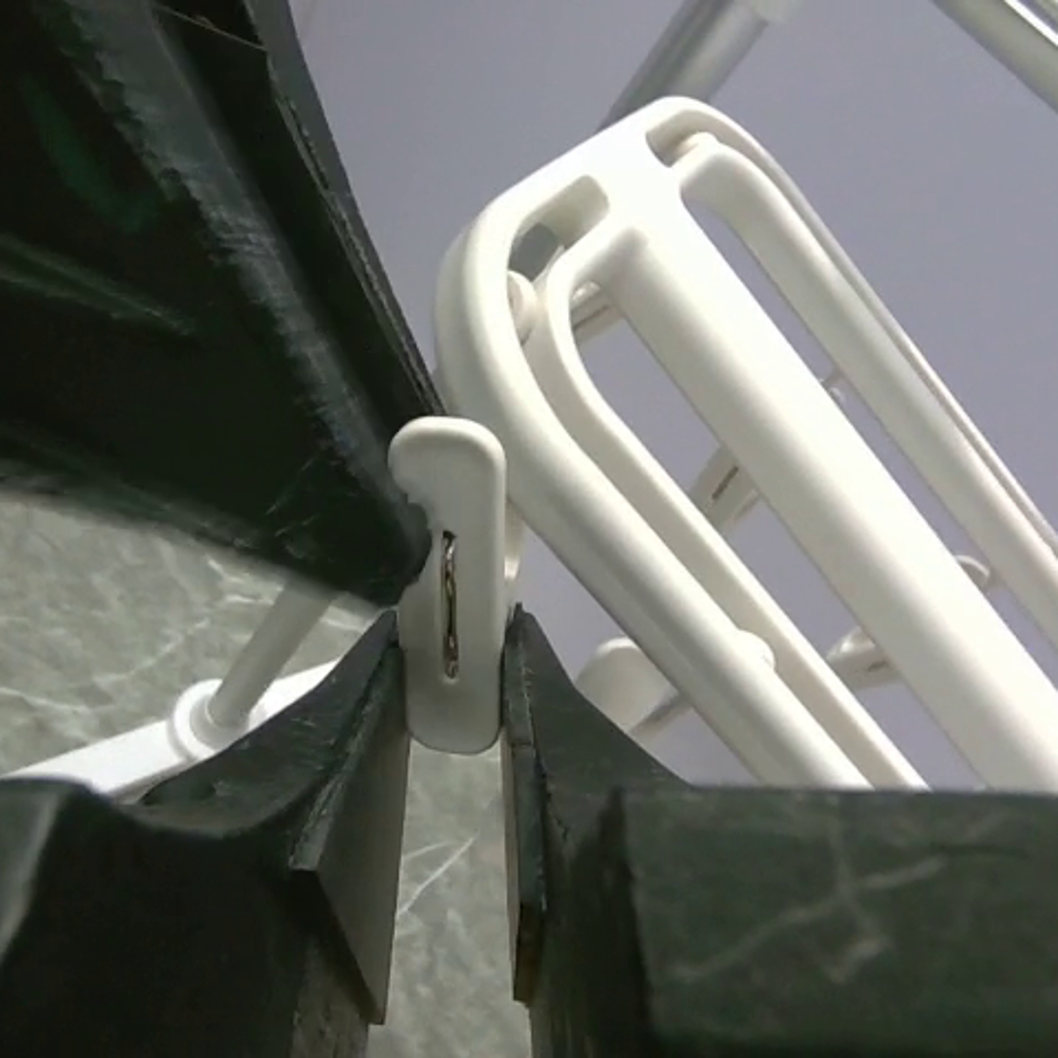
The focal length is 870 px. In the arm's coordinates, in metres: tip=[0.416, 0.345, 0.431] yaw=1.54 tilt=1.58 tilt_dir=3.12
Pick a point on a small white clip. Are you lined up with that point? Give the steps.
Small white clip: at (450, 530)
Going straight down, the gripper lands at: (455, 631)
Gap right in the image ≈ -0.017 m
Gap up in the image ≈ -0.010 m, ignoring height (the point only appears above the landing spot because of the viewpoint)
Image right, in the arm's axes = (cos(yaw), sin(yaw)) = (cos(1.54), sin(1.54)) = (0.031, 1.000)
Image up, in the arm's axes = (-sin(yaw), cos(yaw)) = (-1.000, 0.031)
Move = gap right × image right + gap up × image up = -0.017 × (0.031, 1.000) + (-0.010) × (-1.000, 0.031) = (0.009, -0.017) m
Target = tip + move = (0.416, 0.345) + (0.009, -0.017) = (0.425, 0.328) m
Length of the move = √(0.009² + (-0.017)²) = 0.019 m
Lined up (within 0.02 m)? 0.019 < 0.02, so yes
